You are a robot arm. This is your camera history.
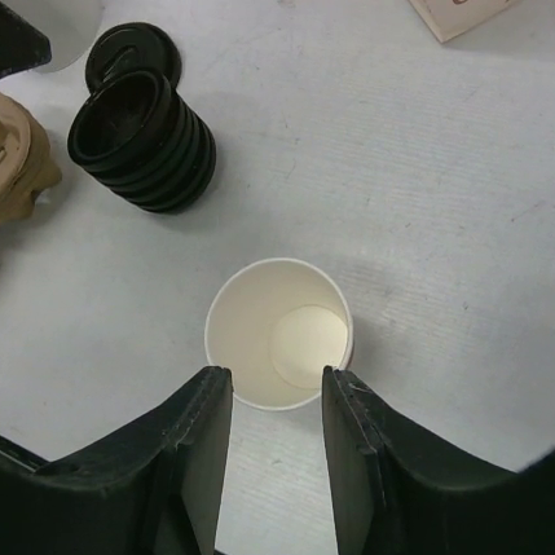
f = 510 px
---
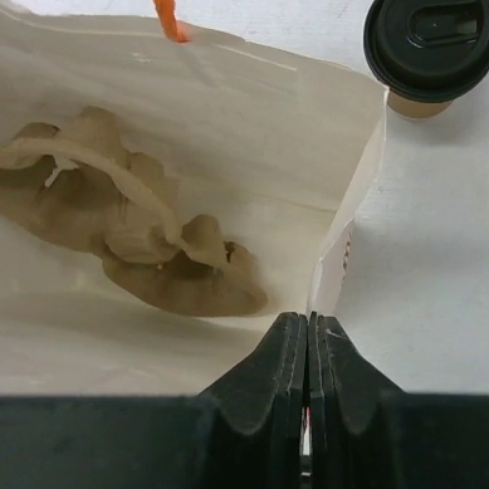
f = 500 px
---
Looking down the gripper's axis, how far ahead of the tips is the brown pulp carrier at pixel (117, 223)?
118 mm
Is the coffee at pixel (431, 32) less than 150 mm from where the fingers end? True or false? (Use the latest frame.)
false
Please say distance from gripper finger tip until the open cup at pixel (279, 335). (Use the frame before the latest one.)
234 mm
